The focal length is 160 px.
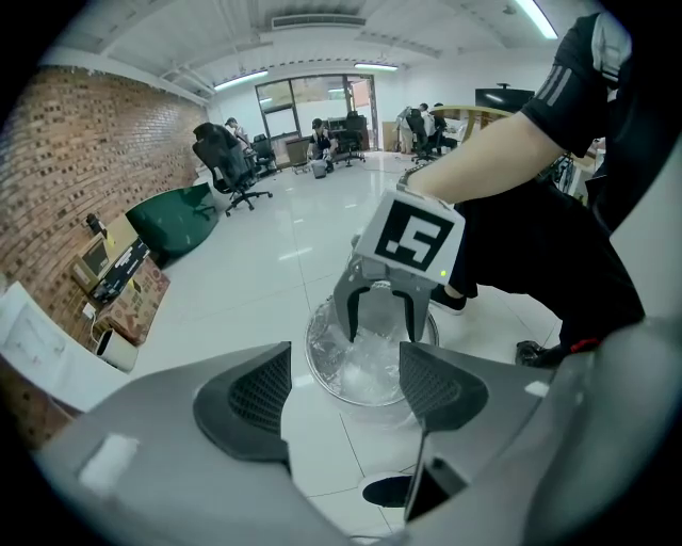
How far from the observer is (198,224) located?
52.89 inches

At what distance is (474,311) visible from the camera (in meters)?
0.567

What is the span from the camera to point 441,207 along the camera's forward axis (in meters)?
0.110

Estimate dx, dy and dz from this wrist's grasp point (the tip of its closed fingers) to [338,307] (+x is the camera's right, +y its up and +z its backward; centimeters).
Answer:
(-1.5, 0.0, -10.4)

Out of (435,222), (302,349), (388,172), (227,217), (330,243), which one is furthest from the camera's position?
(388,172)

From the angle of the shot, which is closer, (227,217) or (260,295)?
(260,295)

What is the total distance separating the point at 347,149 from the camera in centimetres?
326.7

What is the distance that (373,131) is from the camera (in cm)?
396.6

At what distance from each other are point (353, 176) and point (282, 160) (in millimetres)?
2813

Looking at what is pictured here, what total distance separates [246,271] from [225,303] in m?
0.246

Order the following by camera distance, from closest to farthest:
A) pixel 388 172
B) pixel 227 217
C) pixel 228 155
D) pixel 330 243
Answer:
pixel 330 243 → pixel 228 155 → pixel 227 217 → pixel 388 172

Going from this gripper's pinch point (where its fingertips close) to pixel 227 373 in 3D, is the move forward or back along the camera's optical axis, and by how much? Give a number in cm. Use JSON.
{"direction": "back", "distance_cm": 6.4}

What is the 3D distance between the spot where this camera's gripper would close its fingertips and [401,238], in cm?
8.9

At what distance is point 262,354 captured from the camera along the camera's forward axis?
0.070 meters

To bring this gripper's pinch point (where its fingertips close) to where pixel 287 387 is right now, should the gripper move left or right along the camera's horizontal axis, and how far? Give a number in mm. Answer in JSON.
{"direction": "left", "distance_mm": 42}

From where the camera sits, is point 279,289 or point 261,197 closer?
point 279,289

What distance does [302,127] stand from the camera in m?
3.411

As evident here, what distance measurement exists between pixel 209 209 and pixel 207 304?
1.507 m

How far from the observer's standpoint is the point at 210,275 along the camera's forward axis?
95.3 centimetres

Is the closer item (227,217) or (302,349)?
(302,349)

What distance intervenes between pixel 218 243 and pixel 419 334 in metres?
1.694

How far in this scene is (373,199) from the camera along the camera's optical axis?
1.484 metres

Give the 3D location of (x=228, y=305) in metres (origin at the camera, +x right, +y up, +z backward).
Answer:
(-0.616, -0.202, -0.744)

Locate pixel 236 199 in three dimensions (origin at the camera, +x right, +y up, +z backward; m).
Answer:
(-1.462, 0.927, -1.859)

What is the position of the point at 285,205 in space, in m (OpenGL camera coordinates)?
(-0.660, 0.709, -1.691)

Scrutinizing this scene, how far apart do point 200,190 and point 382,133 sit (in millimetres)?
4895

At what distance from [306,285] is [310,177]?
2.479 m
